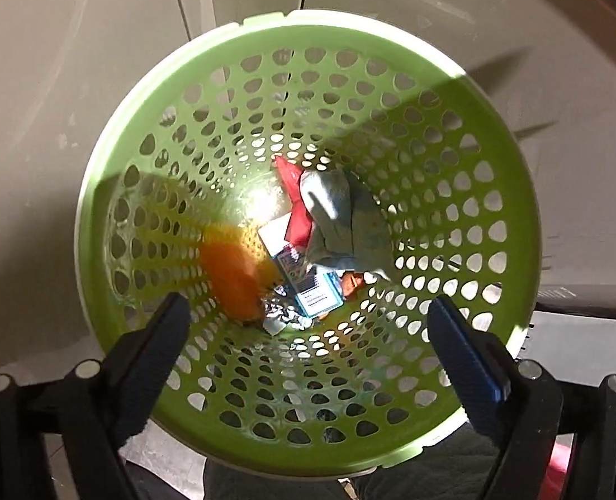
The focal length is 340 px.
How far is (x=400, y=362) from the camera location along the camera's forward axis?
25.9 cm

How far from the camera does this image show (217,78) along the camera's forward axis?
0.195 meters

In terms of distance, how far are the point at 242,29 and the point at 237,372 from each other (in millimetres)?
249

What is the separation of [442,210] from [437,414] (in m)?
0.166

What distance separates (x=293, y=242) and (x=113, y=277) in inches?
7.65

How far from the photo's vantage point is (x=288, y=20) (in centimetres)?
16.6

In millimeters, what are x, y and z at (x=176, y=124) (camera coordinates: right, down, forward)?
(-84, -78, 198)

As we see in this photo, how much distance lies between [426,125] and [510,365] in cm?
20.2

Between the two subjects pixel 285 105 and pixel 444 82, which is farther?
pixel 285 105

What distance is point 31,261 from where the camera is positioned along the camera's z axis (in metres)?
0.159

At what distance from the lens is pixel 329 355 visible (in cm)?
33.0

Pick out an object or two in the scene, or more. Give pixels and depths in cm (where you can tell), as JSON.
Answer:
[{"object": "crumpled grey-green cloth", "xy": [348, 224], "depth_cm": 36.7}, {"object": "orange foam net", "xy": [231, 274]}, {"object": "green basket", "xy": [426, 51], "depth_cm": 17.4}, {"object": "red wrapper", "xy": [295, 207], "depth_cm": 34.2}]

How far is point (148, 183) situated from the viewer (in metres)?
0.203

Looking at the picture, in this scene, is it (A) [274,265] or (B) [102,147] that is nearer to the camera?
(B) [102,147]

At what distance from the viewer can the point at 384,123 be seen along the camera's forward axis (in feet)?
0.852

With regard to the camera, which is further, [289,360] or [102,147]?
[289,360]

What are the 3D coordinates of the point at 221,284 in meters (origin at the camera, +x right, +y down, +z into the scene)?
(-0.087, 0.035, 0.340)

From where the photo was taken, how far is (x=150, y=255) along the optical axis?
0.741 ft
